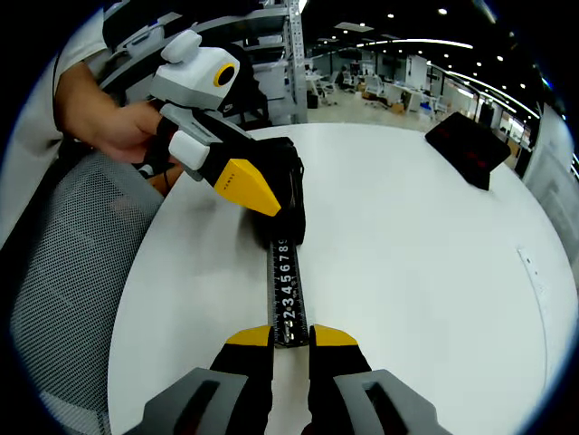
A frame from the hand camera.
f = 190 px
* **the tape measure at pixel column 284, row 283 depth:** 13.7cm
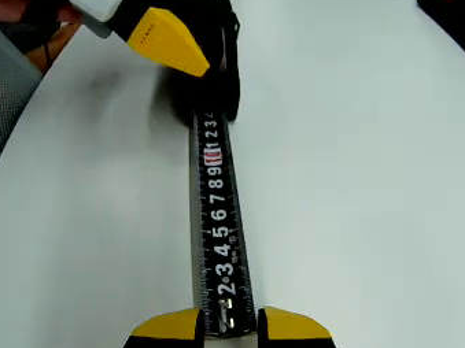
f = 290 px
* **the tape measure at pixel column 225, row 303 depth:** 11.6cm
